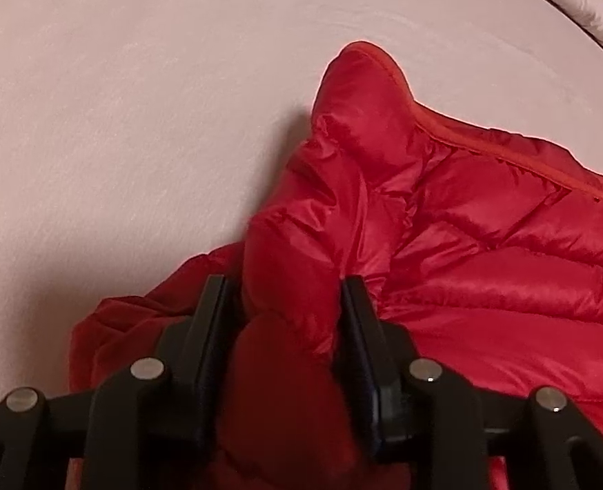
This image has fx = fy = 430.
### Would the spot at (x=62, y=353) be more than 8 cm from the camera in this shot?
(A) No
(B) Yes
(B) Yes

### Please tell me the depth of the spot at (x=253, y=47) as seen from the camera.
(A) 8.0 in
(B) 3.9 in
(A) 8.0 in

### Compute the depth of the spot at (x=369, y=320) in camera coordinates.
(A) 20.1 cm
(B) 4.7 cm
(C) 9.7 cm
(C) 9.7 cm

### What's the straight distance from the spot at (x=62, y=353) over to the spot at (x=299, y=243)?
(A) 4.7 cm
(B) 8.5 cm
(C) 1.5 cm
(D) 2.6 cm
(B) 8.5 cm

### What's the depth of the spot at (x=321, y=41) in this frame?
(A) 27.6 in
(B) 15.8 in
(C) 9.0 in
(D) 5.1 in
(C) 9.0 in

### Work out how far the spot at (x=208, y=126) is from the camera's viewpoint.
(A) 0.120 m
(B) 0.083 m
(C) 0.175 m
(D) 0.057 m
(C) 0.175 m

